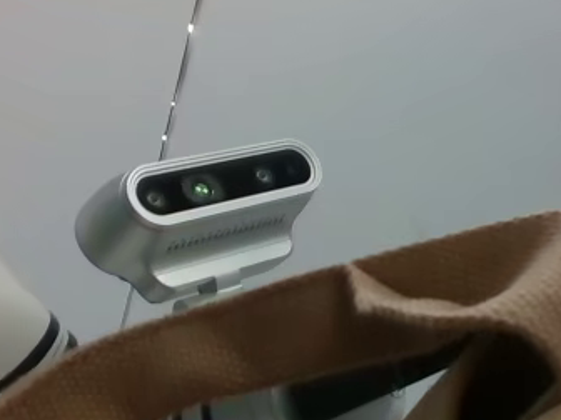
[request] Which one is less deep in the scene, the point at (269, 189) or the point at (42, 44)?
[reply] the point at (269, 189)
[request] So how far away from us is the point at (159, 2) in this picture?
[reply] 84.1 cm
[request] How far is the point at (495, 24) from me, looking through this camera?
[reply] 91.9 cm
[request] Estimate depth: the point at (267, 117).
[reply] 85.7 cm
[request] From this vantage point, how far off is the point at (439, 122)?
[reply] 89.8 cm
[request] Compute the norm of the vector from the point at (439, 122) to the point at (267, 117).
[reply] 15.7 cm
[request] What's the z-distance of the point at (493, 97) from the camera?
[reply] 91.4 cm
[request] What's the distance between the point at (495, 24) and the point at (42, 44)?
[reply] 39.3 cm
